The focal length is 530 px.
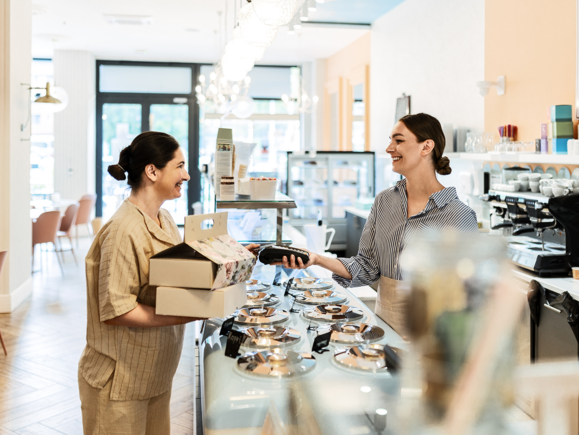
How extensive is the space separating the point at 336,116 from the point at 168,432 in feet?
29.9

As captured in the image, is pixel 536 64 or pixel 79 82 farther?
pixel 79 82

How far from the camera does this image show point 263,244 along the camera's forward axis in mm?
2954

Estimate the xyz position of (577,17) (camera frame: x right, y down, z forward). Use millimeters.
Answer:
(1913, -1323, 3496)

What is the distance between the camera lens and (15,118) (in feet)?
18.4

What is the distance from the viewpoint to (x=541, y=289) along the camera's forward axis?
9.76 ft

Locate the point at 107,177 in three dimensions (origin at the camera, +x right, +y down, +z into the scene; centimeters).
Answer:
(-403, -90, 1187)

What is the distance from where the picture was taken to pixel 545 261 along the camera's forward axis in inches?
119

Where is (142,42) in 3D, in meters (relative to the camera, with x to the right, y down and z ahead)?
(-2.68, -3.21, 9.80)

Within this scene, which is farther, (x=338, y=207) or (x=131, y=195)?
(x=338, y=207)

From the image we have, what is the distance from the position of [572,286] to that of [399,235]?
1355mm

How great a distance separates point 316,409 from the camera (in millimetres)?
1153

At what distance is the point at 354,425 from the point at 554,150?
312 centimetres

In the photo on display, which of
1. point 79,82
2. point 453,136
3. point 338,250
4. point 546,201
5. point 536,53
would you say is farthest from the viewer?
point 79,82

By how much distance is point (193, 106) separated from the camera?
39.1 ft

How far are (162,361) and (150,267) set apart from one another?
0.37m

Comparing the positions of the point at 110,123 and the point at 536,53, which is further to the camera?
the point at 110,123

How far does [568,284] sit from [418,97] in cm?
403

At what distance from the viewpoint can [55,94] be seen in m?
8.17

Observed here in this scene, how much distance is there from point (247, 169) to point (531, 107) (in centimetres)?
238

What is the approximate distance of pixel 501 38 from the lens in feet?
14.9

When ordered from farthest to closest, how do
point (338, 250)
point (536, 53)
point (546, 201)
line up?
point (338, 250) > point (536, 53) > point (546, 201)

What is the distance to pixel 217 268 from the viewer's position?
56.9 inches
